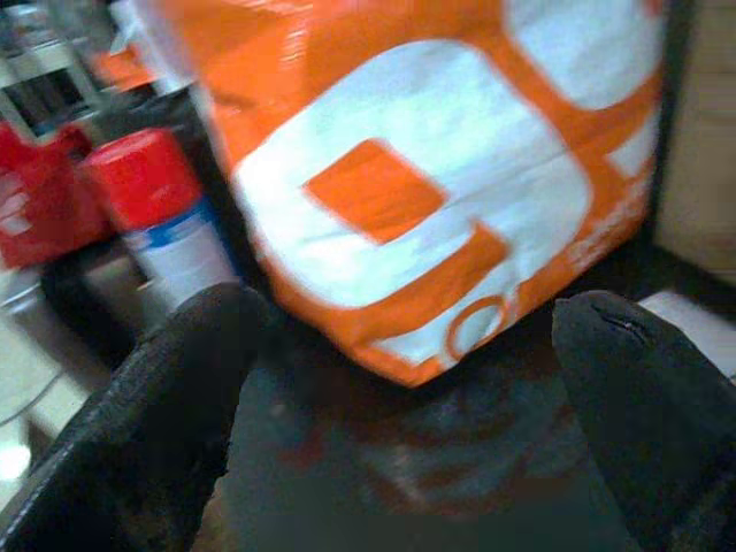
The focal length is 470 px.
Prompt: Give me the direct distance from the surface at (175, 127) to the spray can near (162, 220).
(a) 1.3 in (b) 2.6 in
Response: b

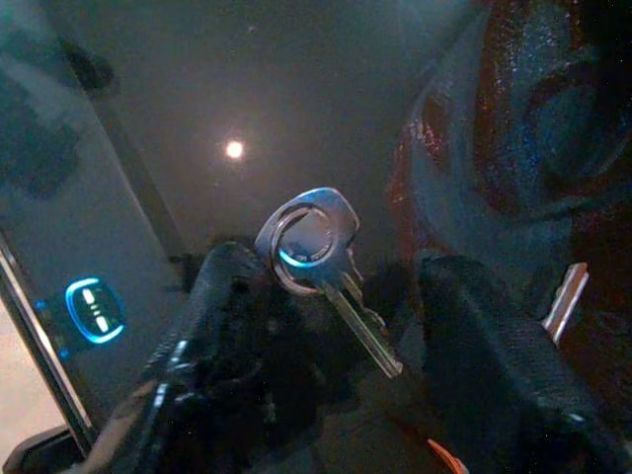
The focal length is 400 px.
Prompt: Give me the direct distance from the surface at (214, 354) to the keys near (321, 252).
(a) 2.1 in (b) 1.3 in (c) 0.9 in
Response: a

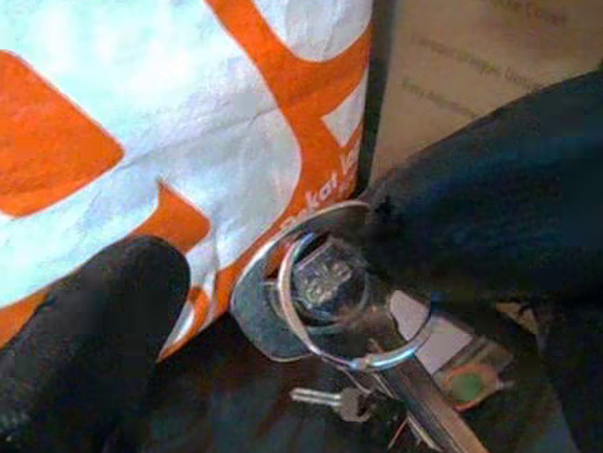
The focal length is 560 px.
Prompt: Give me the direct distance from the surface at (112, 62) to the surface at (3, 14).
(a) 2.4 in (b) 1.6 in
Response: b

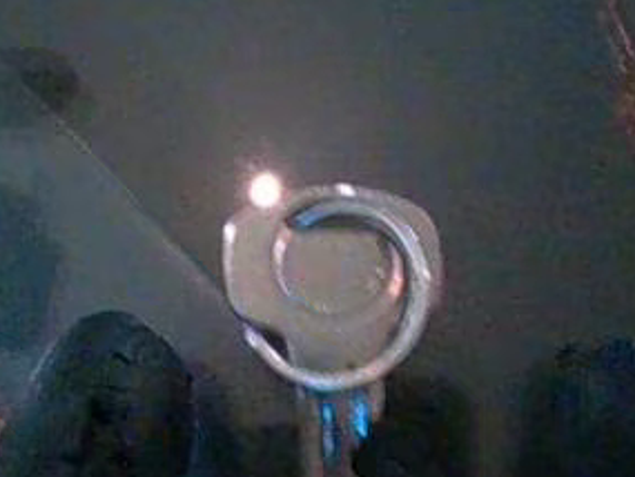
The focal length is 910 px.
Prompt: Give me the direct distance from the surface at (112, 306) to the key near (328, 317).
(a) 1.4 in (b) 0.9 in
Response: a

